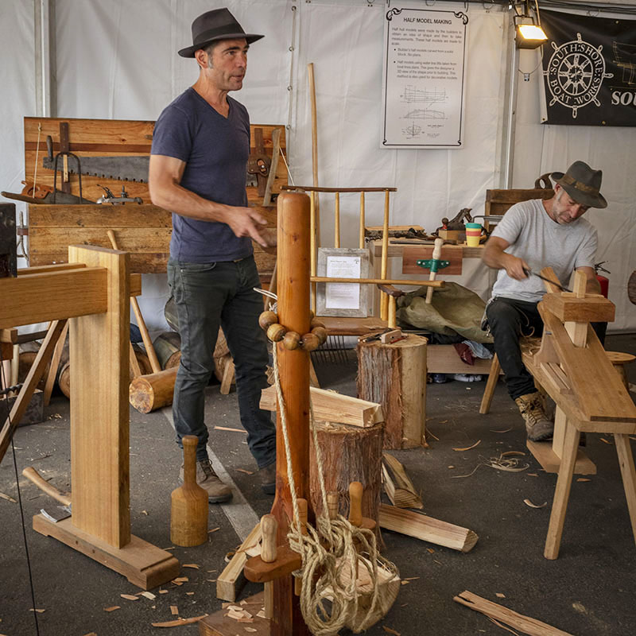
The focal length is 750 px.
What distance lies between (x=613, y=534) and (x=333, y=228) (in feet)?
11.1

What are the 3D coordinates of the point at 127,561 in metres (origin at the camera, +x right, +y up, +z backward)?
(-0.61, -0.78, -2.42)

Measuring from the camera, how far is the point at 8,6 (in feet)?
15.7

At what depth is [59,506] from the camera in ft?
9.46

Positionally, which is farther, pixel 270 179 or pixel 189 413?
pixel 270 179

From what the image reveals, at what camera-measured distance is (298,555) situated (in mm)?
1658

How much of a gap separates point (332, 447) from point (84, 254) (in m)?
1.09

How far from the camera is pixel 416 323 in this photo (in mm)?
5016

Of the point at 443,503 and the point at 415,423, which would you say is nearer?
the point at 443,503

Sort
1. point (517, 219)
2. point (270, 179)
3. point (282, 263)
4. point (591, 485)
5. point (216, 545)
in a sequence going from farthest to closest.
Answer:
point (270, 179) > point (517, 219) > point (591, 485) > point (216, 545) > point (282, 263)

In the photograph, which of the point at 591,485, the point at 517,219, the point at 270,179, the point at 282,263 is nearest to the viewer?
the point at 282,263

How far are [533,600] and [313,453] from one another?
35.6 inches

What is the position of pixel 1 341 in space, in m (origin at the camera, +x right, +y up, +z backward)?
(-1.28, -0.10, -3.06)

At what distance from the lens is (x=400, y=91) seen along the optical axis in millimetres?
5645

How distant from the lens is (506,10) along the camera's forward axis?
575 cm

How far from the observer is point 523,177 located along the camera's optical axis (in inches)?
237

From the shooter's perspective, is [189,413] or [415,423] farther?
[415,423]

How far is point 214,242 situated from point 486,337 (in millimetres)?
2467

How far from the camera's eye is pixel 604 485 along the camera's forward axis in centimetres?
334

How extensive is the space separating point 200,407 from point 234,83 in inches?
50.3

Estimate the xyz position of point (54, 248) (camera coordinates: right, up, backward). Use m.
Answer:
(-1.56, 0.41, -4.45)

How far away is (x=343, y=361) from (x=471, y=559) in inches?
117

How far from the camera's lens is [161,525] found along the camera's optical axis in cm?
286
